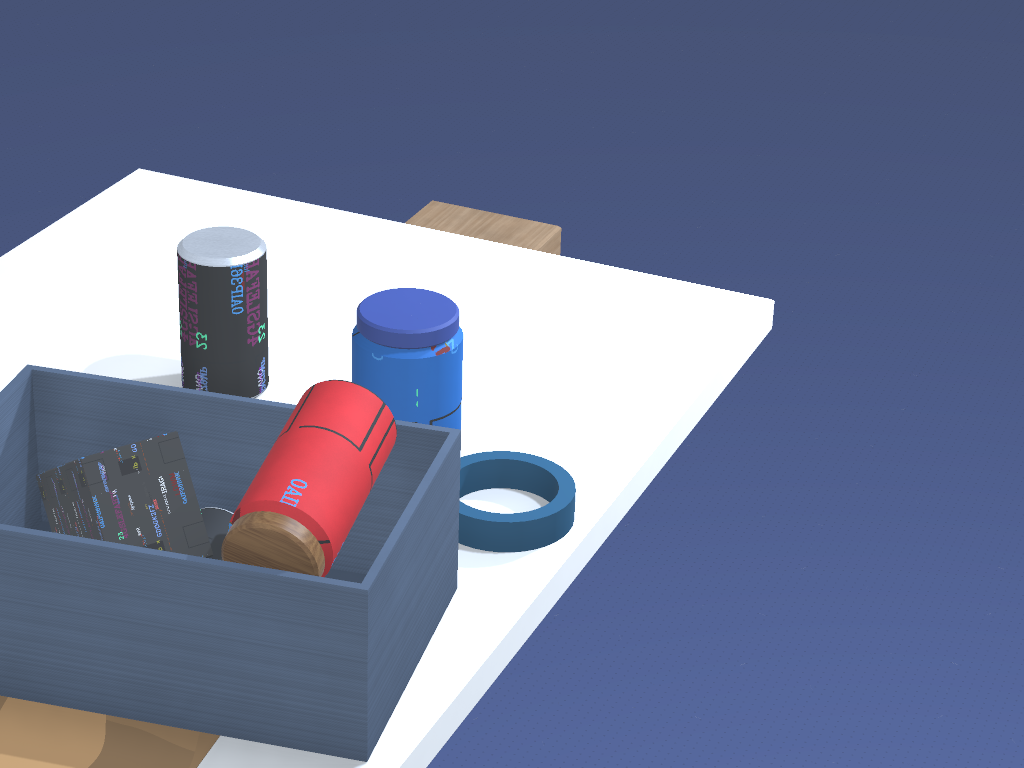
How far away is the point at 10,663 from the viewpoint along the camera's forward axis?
1440 mm

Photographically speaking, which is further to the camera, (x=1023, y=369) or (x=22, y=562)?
(x=1023, y=369)

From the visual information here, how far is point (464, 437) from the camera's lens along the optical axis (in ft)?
5.789

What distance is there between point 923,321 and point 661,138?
876mm

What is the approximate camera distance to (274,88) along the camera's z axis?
478.2cm

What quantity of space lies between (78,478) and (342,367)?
42.8 cm

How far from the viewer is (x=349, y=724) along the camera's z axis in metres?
1.396

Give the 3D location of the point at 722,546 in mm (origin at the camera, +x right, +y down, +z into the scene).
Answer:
(289, 223, 3261)

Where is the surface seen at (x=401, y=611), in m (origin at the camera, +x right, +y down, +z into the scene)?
(-0.067, 0.137, 1.435)

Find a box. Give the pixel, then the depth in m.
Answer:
(129, 498), 1.451 m

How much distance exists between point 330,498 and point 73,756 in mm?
215

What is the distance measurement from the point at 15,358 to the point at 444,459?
1.665 ft

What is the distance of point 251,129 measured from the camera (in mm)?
4580

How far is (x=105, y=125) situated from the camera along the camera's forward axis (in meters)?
4.574

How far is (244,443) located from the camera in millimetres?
1562

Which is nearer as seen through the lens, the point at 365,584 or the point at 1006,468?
the point at 365,584

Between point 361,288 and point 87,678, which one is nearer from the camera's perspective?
point 87,678

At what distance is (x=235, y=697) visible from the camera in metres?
1.409
